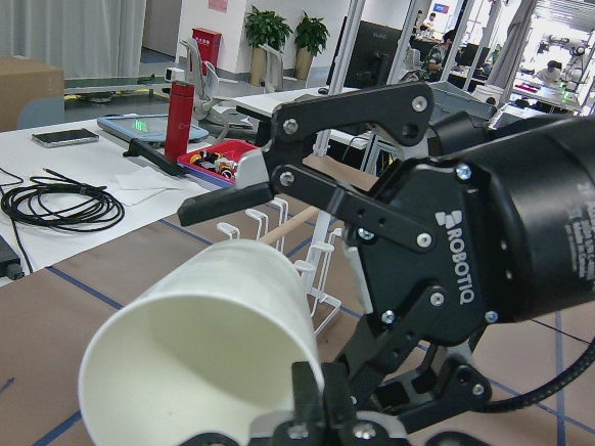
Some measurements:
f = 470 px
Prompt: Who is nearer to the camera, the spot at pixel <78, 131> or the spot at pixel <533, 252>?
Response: the spot at pixel <533, 252>

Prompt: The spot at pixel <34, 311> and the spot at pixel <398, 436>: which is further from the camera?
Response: the spot at pixel <34, 311>

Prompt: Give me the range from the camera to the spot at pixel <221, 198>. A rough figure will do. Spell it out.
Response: eighteen centimetres

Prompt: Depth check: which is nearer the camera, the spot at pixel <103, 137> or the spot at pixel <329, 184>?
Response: the spot at pixel <329, 184>

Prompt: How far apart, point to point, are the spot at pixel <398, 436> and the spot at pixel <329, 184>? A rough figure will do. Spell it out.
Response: nine centimetres

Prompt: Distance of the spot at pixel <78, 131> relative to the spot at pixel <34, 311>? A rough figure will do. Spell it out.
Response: ninety-one centimetres

